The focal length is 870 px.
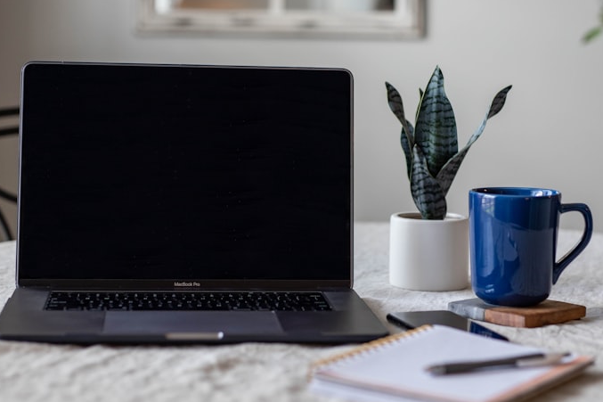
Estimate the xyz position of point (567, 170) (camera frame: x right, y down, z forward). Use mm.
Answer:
(860, -99, 2825)

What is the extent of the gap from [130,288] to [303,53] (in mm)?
1909

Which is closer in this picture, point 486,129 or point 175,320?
point 175,320

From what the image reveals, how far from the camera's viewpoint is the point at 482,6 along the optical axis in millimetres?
2766

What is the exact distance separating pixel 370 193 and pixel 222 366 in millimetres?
2133

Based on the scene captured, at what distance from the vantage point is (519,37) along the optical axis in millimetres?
2778

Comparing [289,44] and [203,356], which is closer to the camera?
[203,356]

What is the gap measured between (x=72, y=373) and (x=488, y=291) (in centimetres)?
46

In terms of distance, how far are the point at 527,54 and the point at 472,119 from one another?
27 cm

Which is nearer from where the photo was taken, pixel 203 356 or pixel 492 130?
pixel 203 356

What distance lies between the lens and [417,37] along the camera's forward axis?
2.77 m

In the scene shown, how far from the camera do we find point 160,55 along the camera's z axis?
2.75 metres

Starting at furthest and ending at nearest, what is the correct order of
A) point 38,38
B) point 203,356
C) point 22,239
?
1. point 38,38
2. point 22,239
3. point 203,356

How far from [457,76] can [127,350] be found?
2.20 meters

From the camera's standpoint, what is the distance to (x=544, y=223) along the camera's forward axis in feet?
3.04

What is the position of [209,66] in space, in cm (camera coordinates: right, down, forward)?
(-11, -16, 99)

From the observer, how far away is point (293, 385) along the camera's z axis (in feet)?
2.21

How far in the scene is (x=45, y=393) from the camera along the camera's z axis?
0.64m

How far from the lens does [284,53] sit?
2776 mm

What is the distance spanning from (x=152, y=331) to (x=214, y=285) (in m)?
0.19

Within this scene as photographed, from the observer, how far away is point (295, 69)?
101 centimetres

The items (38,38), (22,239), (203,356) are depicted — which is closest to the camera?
(203,356)

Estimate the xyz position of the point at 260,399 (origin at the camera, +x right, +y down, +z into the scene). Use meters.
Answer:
(-0.03, 0.15, 0.64)
